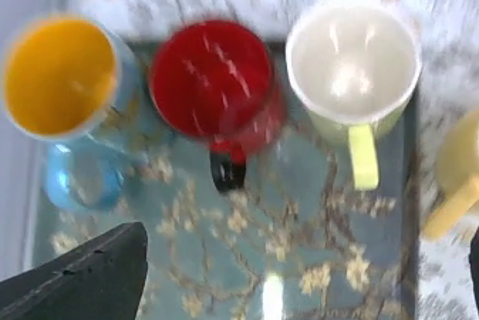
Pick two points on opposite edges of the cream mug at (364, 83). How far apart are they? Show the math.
Actual size ≈ 7.8 cm
Edge pixels: (311, 119), (418, 48)
Size in pixels = √((418 - 311)² + (119 - 48)²) = 128 px
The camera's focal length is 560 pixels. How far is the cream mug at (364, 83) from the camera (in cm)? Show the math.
Depth = focal length · actual size / size in pixels = 560 · 7.8 / 128 = 34.1 cm
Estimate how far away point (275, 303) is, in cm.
43.2
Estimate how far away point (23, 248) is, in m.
0.462
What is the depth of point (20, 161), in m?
0.477
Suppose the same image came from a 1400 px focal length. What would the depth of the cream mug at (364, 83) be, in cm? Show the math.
Depth = focal length · actual size / size in pixels = 1400 · 7.8 / 128 = 85.3 cm
